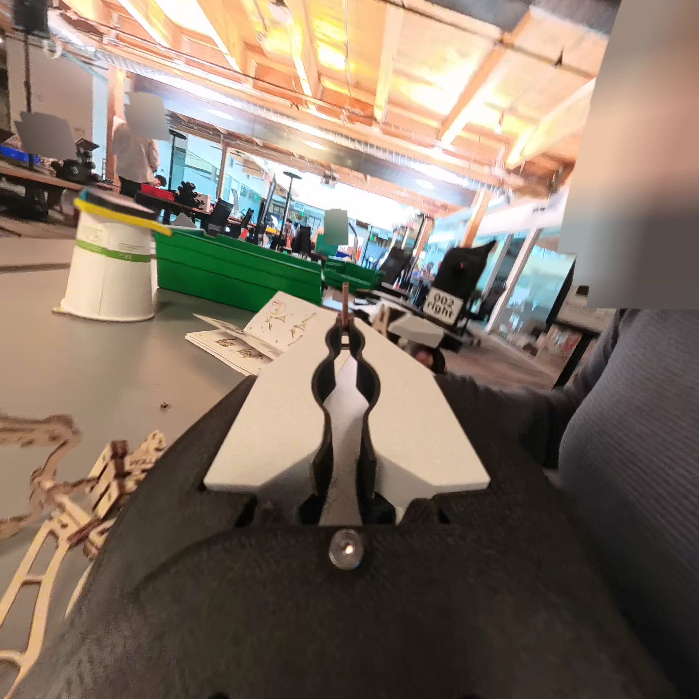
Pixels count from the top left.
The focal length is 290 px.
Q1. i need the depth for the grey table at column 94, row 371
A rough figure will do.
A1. approx. 25 cm

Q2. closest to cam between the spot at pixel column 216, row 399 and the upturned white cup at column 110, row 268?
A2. the spot at pixel column 216, row 399

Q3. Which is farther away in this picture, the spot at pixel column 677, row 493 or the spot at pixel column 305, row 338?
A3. the spot at pixel column 677, row 493

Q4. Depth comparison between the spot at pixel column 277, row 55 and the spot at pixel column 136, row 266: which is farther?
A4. the spot at pixel column 277, row 55

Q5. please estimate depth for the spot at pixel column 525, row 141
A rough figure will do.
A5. approx. 475 cm

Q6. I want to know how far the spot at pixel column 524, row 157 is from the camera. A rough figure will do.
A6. approx. 468 cm

